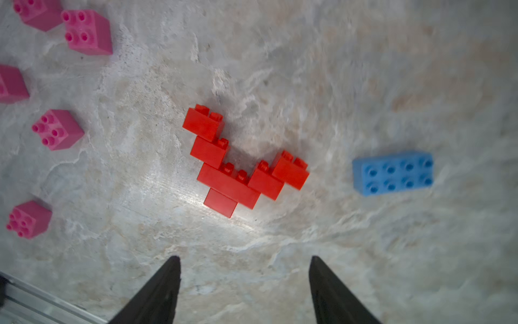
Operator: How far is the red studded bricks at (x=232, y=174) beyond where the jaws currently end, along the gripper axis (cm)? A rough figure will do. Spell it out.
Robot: Ten centimetres.
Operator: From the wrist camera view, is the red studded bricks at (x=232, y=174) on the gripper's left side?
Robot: Yes.
